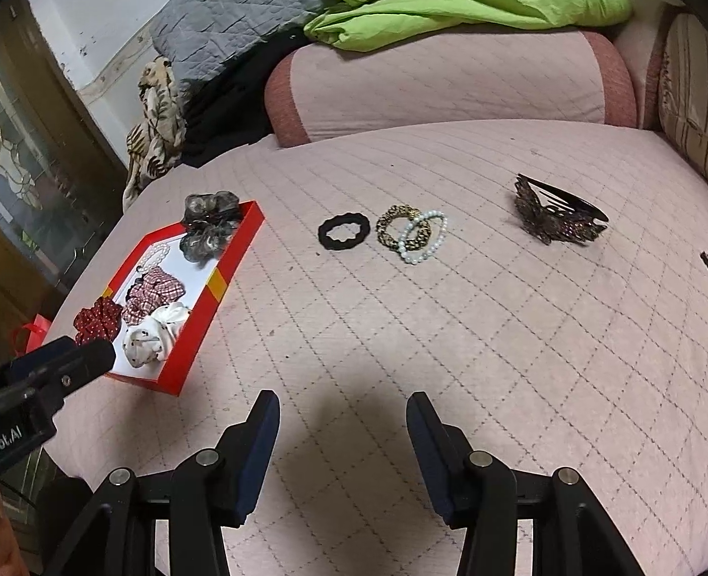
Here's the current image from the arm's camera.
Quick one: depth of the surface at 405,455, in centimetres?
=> approx. 16.5 centimetres
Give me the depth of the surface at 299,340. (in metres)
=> approx. 0.250 metres
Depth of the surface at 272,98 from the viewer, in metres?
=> approx. 0.577 metres
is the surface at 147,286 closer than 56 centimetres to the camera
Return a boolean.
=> true
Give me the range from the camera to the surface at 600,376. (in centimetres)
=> approx. 15.4 centimetres
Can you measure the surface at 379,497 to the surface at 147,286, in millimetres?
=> approx. 342 millimetres
